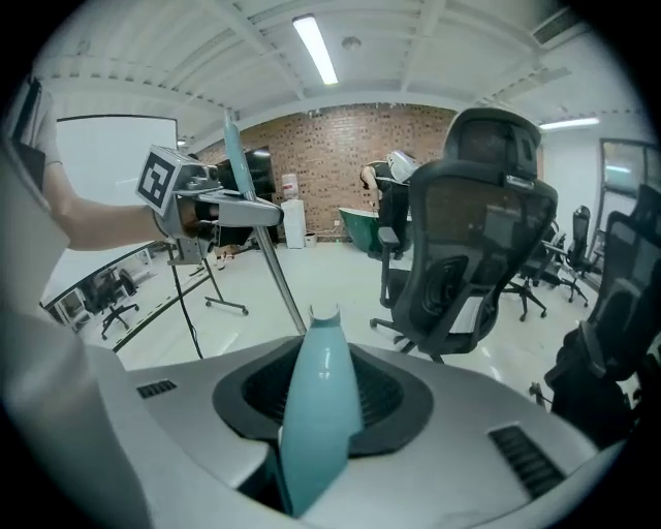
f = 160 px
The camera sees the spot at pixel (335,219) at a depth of 281.6 centimetres.
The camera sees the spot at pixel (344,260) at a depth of 220.6 centimetres.
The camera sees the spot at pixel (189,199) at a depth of 14.1 centimetres.
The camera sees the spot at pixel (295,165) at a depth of 251.8 centimetres.
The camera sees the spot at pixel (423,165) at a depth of 29.0 centimetres.
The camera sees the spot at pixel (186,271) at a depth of 224.4 centimetres.
